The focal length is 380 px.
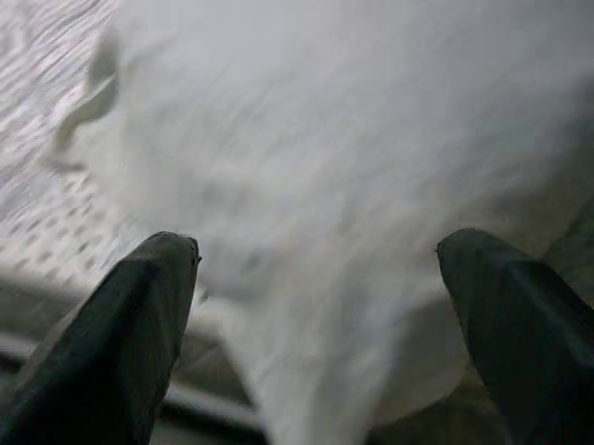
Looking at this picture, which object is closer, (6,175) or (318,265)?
(318,265)

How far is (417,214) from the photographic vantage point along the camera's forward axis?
0.13 metres

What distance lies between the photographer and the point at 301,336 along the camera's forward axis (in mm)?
141

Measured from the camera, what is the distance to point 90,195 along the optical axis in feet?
1.04

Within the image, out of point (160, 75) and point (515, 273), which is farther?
point (160, 75)

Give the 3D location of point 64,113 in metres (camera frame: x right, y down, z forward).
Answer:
(-0.249, -0.112, 0.392)

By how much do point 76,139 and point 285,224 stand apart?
273 mm

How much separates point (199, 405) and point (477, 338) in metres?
0.24

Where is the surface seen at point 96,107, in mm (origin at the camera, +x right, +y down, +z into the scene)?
(-174, -96, 317)

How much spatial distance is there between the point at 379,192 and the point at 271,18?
10.3 centimetres

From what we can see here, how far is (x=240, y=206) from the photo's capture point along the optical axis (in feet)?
0.52

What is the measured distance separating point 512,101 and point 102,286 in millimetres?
144

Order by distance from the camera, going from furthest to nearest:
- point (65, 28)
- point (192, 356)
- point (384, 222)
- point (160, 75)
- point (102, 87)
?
point (65, 28) > point (102, 87) > point (192, 356) > point (160, 75) > point (384, 222)

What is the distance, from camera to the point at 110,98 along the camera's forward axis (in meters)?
0.31

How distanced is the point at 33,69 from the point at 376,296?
52.2 cm

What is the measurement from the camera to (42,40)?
500mm

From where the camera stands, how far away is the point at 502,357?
2.98 inches

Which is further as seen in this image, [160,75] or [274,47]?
[160,75]

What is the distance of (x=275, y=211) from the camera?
14.7 cm

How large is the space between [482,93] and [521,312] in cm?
9.6

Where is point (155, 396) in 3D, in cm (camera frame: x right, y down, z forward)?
(-2.9, 3.5, 7.4)

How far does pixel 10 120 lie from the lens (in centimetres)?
39.3

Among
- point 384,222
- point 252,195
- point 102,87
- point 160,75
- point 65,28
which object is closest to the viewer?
point 384,222
